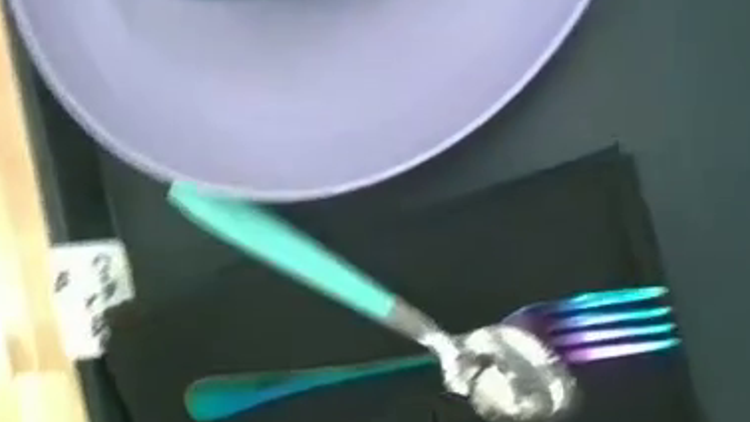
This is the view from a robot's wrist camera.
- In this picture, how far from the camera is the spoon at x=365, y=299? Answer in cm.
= 26.3
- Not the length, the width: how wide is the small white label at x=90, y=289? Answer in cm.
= 3.4
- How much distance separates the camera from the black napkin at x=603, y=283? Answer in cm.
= 24.4
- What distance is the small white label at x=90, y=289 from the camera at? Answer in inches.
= 11.2
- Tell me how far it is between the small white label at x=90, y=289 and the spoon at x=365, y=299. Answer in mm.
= 123
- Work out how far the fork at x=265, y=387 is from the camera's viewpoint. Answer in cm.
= 27.9
